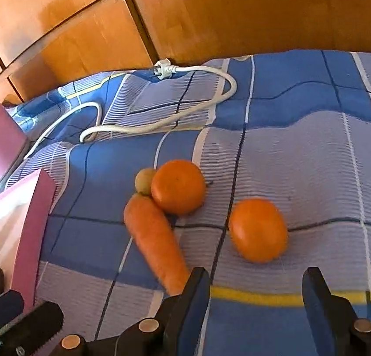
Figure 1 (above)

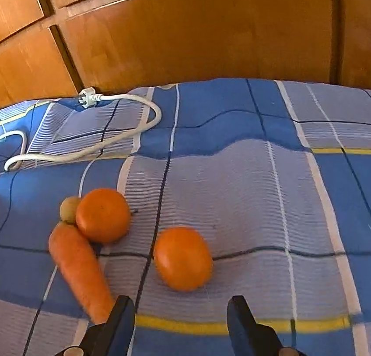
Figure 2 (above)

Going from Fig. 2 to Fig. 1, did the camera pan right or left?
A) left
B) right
A
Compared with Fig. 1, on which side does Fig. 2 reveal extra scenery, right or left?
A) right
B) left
A
